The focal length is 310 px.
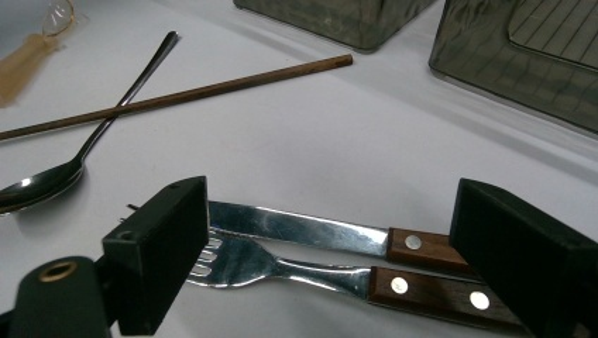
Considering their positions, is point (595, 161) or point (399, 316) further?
point (595, 161)

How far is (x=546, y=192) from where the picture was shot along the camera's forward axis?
13.7cm

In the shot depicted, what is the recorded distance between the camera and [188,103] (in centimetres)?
20.1

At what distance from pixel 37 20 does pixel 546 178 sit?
1.431 feet

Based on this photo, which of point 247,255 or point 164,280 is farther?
point 247,255

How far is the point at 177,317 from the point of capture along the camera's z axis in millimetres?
121

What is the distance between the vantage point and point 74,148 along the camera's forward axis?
7.36 inches

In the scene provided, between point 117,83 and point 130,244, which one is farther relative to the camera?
point 117,83

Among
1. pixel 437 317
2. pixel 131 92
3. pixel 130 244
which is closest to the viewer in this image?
pixel 130 244

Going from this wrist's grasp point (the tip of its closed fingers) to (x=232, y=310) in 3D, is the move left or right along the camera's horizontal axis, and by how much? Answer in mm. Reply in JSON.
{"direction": "left", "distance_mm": 35}

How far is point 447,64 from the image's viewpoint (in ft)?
0.594

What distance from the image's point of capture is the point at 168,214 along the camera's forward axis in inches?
2.70

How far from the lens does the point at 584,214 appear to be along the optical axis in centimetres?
12.8

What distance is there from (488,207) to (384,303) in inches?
2.15

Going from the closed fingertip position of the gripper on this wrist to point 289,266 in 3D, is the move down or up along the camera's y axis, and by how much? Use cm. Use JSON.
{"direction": "down", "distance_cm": 3.4}

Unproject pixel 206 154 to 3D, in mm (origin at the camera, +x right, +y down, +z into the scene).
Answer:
(-52, -8, 172)

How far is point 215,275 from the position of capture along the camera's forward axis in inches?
5.03

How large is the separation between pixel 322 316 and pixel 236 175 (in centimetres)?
8.1

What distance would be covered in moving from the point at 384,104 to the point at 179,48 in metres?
0.168

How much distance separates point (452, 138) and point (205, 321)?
0.146 meters

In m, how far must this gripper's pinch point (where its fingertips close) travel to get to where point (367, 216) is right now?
0.038

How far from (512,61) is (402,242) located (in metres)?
0.114

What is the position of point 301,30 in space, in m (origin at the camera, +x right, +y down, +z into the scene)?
(0.002, -0.108, 0.239)

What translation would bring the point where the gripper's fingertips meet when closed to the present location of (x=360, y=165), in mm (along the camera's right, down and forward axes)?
(23, -8, 44)

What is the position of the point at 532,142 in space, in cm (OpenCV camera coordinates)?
(11.8, -1.3, 15.4)

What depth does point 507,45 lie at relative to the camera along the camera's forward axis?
0.153 meters

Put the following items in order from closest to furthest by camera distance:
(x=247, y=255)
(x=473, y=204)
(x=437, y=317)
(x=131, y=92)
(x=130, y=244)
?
(x=130, y=244) < (x=473, y=204) < (x=437, y=317) < (x=247, y=255) < (x=131, y=92)
